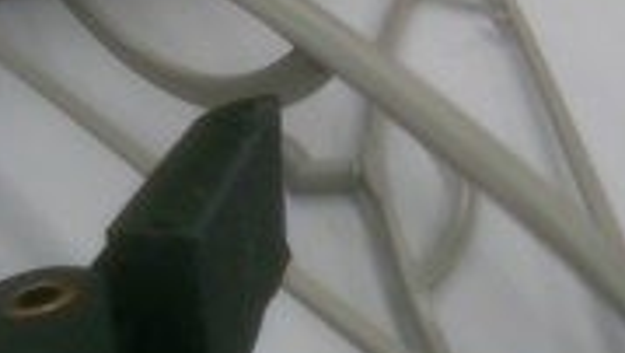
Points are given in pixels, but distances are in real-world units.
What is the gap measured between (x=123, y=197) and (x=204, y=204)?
0.260 m

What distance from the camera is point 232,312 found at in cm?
8.2

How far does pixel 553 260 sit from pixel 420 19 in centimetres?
17.1

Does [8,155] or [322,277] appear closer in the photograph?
[322,277]

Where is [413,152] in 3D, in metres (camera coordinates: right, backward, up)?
(0.049, -0.358, 0.012)

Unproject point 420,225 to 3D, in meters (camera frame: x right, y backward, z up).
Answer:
(0.048, -0.331, -0.021)

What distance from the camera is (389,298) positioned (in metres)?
0.306

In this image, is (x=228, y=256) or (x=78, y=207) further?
(x=78, y=207)

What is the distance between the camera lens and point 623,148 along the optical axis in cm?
37.3

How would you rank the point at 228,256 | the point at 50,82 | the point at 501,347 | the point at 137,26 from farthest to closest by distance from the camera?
the point at 137,26
the point at 50,82
the point at 501,347
the point at 228,256

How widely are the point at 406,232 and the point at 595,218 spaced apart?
85 millimetres

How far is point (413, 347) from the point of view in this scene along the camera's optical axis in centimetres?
29.2

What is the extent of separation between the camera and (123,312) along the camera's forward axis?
74 mm

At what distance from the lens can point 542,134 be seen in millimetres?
376

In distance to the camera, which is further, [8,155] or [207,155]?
[8,155]

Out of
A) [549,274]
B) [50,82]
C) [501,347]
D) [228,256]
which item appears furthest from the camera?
[50,82]

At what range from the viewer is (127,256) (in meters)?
0.073

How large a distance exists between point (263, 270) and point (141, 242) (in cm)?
2.4

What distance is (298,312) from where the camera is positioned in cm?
29.9

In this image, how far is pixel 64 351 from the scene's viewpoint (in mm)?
63

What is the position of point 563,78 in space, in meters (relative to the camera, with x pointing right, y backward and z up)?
(0.140, -0.407, 0.054)

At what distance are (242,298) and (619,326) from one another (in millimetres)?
261
